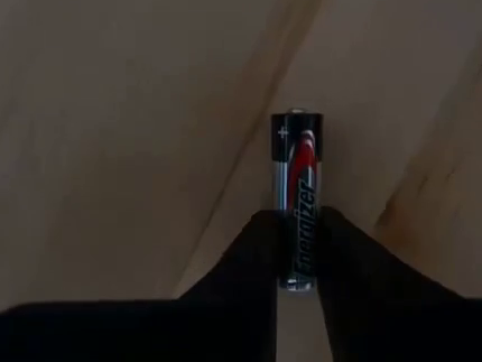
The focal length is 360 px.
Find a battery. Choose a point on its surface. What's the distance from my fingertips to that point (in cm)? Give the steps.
Where the fingertips would meet: pixel (296, 226), depth ≈ 11.0 cm
Battery: pixel (296, 139), depth ≈ 9.3 cm
Ahead = object depth − fingertip depth = 9.3 − 11.0 = -1.7 cm
Right of the fingertips ≈ -0.1 cm
Down from the fingertips ≈ -2.5 cm
Total distance = √(ahead² + right² + down²) = √((-1.7)² + (-0.1)² + (-2.5)²) = 3.0 cm
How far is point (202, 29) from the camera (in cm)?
10.4
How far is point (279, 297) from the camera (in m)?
0.114
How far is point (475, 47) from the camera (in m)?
0.107
